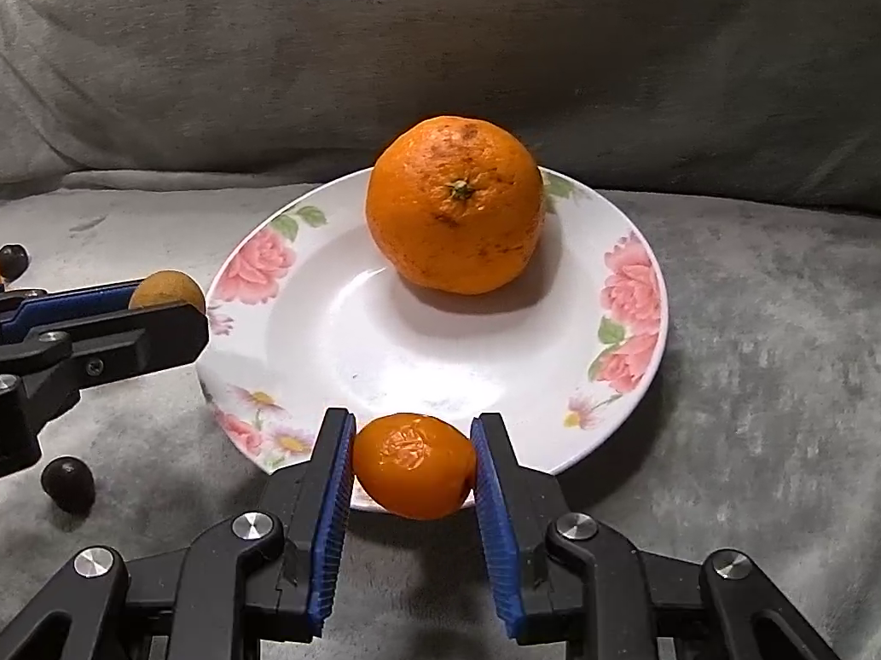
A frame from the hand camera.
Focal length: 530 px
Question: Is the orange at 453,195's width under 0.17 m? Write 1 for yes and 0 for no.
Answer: 1

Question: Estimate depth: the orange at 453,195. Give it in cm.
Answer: 18.7 cm

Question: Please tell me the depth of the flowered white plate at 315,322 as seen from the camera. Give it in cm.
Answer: 22.3 cm

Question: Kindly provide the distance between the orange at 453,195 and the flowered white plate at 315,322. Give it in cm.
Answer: 8.1 cm

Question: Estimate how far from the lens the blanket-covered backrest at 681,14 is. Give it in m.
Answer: 0.194 m

